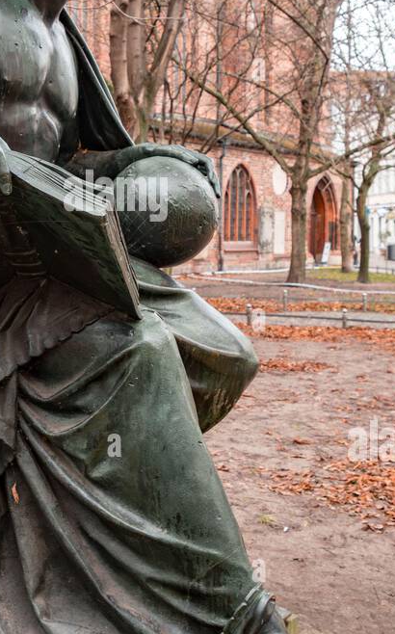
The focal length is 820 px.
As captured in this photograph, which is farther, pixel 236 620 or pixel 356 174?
pixel 356 174

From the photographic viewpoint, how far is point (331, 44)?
13.4m

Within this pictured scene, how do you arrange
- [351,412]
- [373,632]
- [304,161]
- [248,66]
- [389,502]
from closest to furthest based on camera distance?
[373,632] < [389,502] < [351,412] < [248,66] < [304,161]

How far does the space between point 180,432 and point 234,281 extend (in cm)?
2266

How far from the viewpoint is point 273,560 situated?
419 cm

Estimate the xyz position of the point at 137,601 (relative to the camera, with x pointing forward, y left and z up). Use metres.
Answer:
(1.85, 0.14, -0.62)

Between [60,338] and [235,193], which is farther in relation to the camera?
[235,193]

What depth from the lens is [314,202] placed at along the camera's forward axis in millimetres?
40675

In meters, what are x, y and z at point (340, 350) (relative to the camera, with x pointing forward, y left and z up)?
(11.67, -1.96, -0.44)

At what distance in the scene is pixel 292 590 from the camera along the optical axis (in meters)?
3.81

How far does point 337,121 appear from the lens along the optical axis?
24477 mm

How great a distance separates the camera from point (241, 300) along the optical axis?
18150 mm

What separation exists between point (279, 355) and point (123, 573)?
9.24 meters

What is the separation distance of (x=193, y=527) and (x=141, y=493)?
0.13 metres

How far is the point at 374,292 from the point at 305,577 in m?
17.5

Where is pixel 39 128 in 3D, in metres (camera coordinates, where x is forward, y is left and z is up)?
(2.05, 0.41, 0.49)

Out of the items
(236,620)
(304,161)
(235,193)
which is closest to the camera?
(236,620)

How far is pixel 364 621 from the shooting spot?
3526 mm

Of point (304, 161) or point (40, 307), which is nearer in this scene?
point (40, 307)

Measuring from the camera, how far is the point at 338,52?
1683 centimetres

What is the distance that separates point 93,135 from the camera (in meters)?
2.29

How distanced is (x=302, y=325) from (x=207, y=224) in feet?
40.9

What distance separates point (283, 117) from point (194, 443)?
113ft
